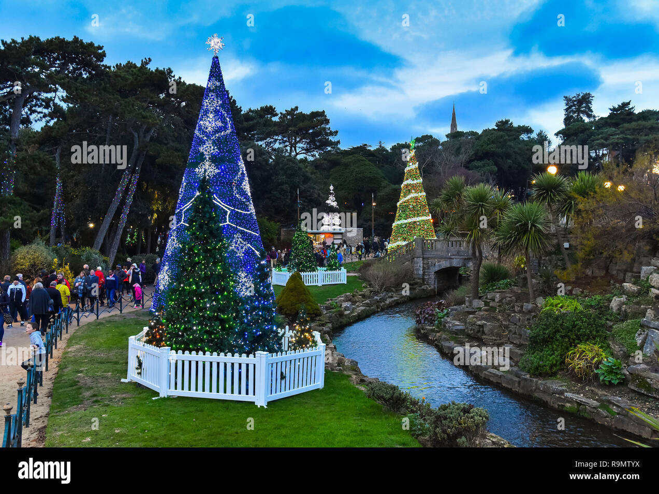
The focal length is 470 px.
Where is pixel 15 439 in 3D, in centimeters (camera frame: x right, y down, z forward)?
(-400, 245, 603)

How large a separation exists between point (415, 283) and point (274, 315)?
68.5ft

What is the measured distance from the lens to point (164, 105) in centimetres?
2812

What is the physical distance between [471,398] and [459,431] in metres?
4.89

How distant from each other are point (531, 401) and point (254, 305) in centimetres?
755

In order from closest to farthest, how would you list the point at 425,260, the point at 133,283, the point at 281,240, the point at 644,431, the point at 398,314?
the point at 644,431, the point at 133,283, the point at 398,314, the point at 425,260, the point at 281,240

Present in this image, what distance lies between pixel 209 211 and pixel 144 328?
3.18 metres

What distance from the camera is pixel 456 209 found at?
25512 millimetres

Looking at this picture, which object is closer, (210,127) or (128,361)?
(128,361)

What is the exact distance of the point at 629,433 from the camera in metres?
10.0

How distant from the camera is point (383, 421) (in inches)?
327

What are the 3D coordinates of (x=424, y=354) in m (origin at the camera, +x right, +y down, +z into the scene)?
(3.35, 3.77, 16.69)

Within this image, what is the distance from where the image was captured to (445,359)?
1607 cm

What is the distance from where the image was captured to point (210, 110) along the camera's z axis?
1447 centimetres

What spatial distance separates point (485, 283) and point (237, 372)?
715 inches

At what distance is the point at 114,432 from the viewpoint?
23.9 feet

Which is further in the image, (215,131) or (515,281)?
(515,281)

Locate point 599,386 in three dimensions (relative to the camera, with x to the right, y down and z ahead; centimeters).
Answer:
(662, 341, 1163)

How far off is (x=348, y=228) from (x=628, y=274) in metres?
38.1

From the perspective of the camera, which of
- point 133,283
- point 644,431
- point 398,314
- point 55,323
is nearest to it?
point 644,431

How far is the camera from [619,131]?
50.2m

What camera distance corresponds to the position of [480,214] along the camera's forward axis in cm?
2104

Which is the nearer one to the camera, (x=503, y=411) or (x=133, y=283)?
(x=503, y=411)
